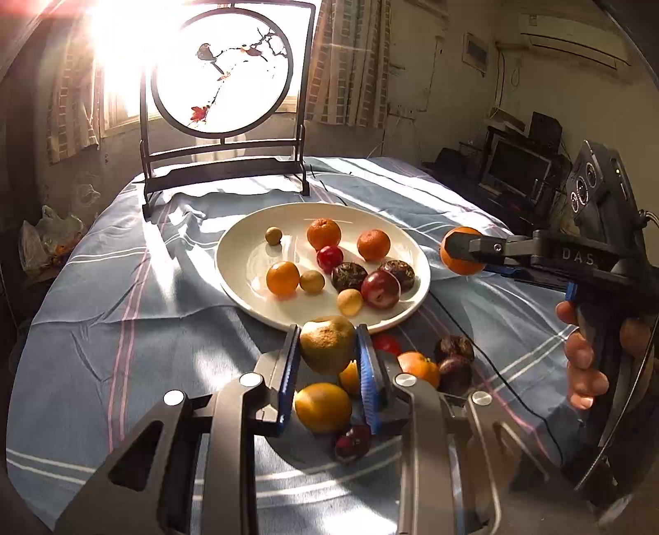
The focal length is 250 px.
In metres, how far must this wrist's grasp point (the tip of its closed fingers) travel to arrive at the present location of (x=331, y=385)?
0.058

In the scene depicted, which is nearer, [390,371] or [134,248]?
[390,371]

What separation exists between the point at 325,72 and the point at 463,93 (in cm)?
98.5

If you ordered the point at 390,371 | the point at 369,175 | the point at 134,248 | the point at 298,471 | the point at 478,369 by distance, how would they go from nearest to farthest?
the point at 390,371
the point at 298,471
the point at 478,369
the point at 134,248
the point at 369,175

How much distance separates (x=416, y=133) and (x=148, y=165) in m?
1.410

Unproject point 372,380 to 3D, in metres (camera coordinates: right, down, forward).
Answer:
(0.016, 0.039, 0.083)

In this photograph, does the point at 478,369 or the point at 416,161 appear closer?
the point at 478,369

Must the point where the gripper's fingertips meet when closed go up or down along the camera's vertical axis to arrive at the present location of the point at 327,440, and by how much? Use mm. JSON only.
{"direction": "down", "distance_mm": 90}

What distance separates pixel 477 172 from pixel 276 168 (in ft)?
4.841

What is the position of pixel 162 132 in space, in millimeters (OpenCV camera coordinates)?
(-763, -639, 858)

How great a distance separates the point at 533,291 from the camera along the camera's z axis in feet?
1.059

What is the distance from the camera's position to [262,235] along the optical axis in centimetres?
34.2

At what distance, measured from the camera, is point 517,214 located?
899 mm

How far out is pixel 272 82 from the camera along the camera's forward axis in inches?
16.64

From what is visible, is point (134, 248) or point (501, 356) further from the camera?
point (134, 248)

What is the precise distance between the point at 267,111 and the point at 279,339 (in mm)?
478

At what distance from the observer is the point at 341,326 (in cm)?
11.3

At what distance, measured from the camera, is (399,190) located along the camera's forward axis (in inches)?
24.19

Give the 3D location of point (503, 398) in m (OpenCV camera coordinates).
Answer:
(0.172, 0.125, 0.179)

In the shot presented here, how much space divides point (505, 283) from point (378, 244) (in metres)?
0.229

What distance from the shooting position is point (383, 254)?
12.68 inches

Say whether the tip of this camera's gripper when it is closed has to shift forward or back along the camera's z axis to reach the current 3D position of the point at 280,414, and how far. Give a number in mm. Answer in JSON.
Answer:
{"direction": "back", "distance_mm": 62}

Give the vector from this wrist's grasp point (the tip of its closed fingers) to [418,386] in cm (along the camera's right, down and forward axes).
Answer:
(3.1, 0.4, -5.6)

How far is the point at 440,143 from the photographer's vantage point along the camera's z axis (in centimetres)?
135.8

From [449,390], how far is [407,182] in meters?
0.627

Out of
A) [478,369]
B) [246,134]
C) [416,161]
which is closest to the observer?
[478,369]

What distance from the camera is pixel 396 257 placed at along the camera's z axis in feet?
1.097
